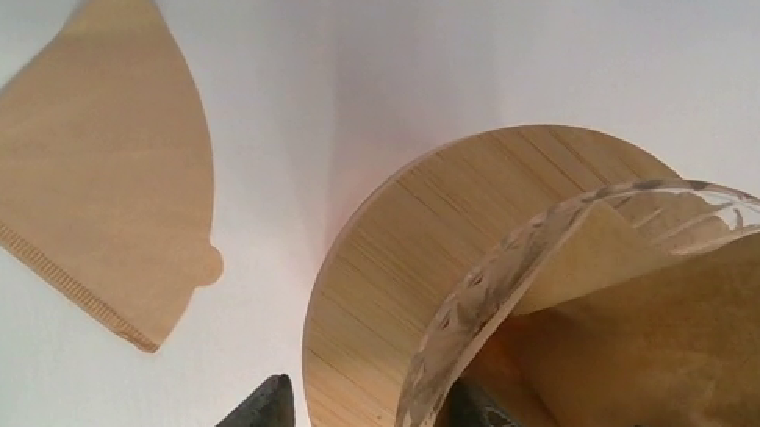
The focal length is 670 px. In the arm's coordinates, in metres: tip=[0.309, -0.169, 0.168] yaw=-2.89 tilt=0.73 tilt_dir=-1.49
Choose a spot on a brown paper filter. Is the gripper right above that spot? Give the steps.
Brown paper filter: pixel (72, 172)
Going straight down, the gripper lands at: (370, 389)
Gap right in the image: about -0.104 m
Gap up in the image: about 0.053 m
Image right, in the arm's axes = (cos(yaw), sin(yaw)) = (cos(-2.89), sin(-2.89)) = (-0.969, -0.249)
Image up, in the arm's axes = (-sin(yaw), cos(yaw)) = (0.249, -0.969)
Move = gap right * image right + gap up * image up = -0.104 * (-0.969, -0.249) + 0.053 * (0.249, -0.969) = (0.114, -0.025) m
Goal = tip + move = (0.309, -0.169) + (0.114, -0.025) = (0.423, -0.194) m
Length of the move = sqrt(0.114^2 + (-0.025)^2) = 0.117 m
Lined up (within 0.02 m)? 0.117 >= 0.02, so no
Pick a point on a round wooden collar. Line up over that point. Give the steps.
Round wooden collar: pixel (440, 213)
Going straight down, the gripper lands at: (370, 389)
Gap right in the image: about 0.020 m
Gap up in the image: about 0.038 m
Image right, in the arm's axes = (cos(yaw), sin(yaw)) = (cos(-2.89), sin(-2.89)) = (-0.969, -0.249)
Image up, in the arm's axes = (-sin(yaw), cos(yaw)) = (0.249, -0.969)
Move = gap right * image right + gap up * image up = 0.020 * (-0.969, -0.249) + 0.038 * (0.249, -0.969) = (-0.010, -0.042) m
Goal = tip + move = (0.309, -0.169) + (-0.010, -0.042) = (0.299, -0.211) m
Length of the move = sqrt((-0.010)^2 + (-0.042)^2) = 0.043 m
Lined up to begin with (within 0.02 m)? 0.043 >= 0.02, so no
